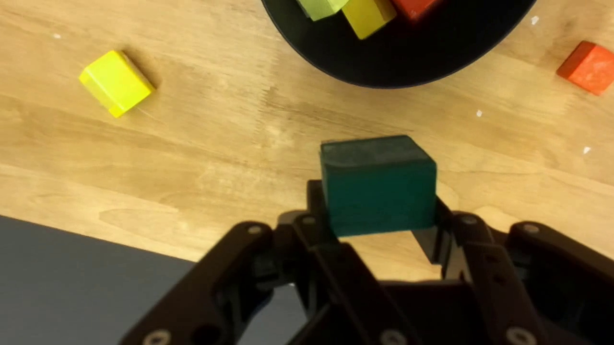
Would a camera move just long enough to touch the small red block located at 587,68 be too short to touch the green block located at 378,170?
no
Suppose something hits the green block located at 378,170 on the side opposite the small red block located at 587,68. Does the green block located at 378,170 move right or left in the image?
right
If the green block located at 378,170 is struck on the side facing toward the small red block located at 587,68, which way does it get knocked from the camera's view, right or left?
left
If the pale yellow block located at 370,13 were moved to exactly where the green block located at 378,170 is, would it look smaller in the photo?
no
